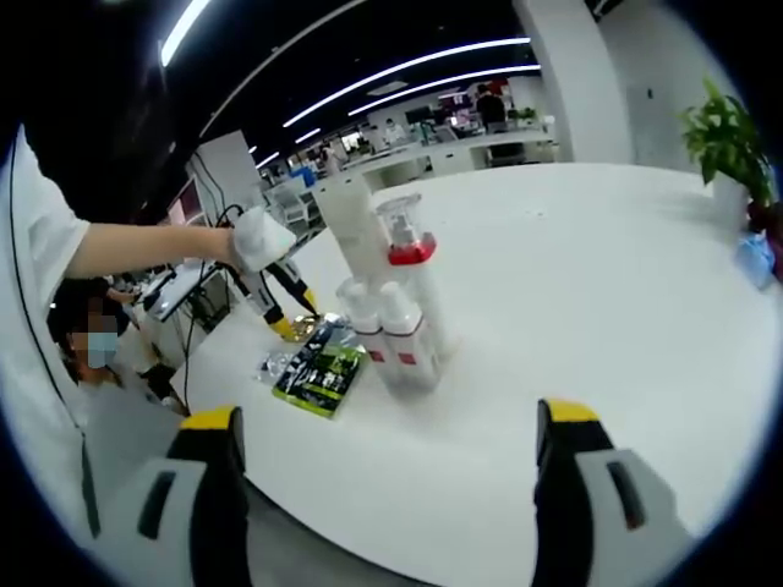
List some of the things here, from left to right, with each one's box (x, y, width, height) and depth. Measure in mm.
- white bottle: [338, 278, 62, 111]; 203 mm
- white bottle: [379, 281, 61, 109]; 195 mm
- black computer monitor: [405, 106, 28, 19]; 4036 mm

